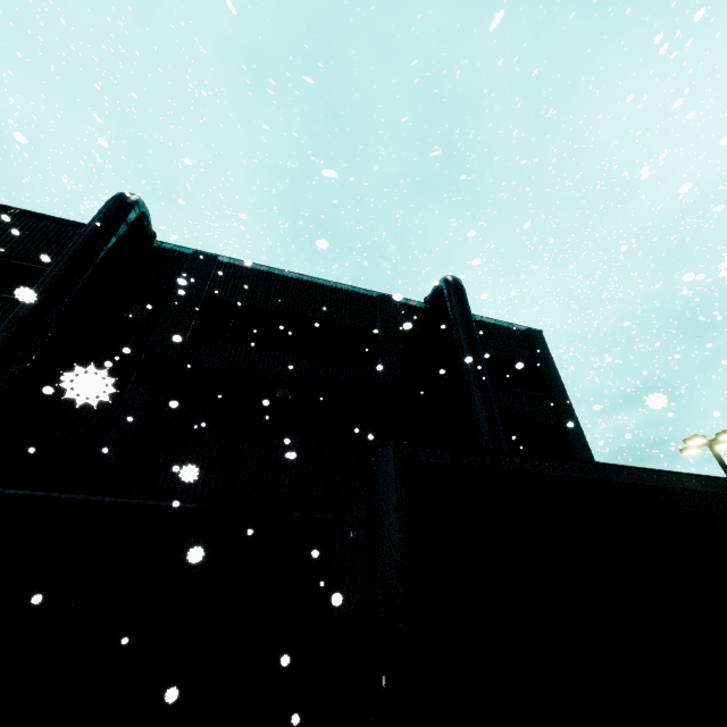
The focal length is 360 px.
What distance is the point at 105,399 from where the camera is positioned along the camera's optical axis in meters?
1.29

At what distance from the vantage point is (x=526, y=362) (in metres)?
17.2

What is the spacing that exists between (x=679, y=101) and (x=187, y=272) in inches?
592

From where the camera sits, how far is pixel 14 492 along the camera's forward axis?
27.7 feet

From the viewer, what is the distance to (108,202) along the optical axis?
12.8m

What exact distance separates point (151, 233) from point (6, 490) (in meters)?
10.8

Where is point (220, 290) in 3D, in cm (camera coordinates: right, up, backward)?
(-563, 289, -1436)

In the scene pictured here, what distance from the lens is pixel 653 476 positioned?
14.8 ft

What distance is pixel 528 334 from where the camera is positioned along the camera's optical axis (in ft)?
60.2

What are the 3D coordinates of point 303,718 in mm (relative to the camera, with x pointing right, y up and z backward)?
(-1282, -7633, -7816)

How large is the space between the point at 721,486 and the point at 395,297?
16.0ft

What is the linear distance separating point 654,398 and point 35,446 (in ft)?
41.5

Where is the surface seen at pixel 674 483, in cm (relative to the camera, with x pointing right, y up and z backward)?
(386, -149, -451)

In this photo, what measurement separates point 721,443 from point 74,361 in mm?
27103

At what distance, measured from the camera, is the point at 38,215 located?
13.7 m

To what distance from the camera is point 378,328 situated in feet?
50.7

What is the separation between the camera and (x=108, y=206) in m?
12.6
